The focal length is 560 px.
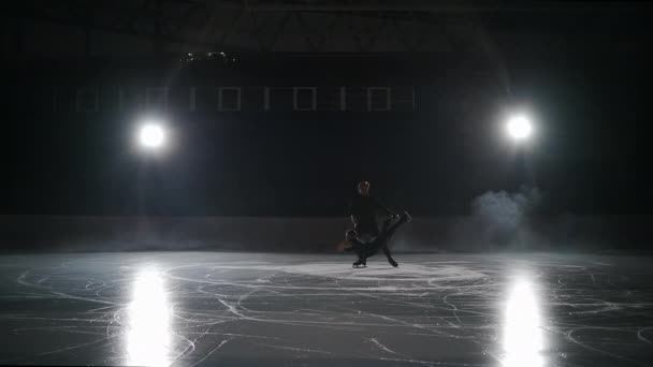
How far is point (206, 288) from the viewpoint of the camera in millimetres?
8953

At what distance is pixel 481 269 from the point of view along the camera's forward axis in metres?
11.9

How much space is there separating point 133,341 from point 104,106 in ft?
59.4

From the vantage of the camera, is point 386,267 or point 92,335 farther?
point 386,267

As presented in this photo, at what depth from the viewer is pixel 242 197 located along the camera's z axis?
2053 centimetres

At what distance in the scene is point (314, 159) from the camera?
68.4ft

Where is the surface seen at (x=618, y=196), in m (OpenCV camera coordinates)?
(10.54, 0.49, 20.06)

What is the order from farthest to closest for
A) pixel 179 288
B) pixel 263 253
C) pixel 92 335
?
pixel 263 253, pixel 179 288, pixel 92 335

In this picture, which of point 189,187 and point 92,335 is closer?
point 92,335

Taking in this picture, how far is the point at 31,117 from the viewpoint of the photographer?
21422mm

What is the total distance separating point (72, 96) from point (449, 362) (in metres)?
20.7

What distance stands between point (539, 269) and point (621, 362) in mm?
7830

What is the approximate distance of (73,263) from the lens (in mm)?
13320

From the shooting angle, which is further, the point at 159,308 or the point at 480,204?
the point at 480,204

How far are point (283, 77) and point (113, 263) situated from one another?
1032cm

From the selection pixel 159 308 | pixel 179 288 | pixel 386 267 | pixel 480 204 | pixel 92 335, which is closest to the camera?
pixel 92 335

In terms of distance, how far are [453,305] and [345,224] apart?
434 inches

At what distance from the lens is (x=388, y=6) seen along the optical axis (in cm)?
1595

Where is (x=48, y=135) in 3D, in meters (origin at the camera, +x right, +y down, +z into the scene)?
(-10.64, -1.83, 21.27)

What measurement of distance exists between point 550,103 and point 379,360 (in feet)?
59.4

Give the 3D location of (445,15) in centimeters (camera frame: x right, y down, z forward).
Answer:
(430, -609, 2011)

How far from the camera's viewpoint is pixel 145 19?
2233 centimetres

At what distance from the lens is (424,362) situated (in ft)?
14.6
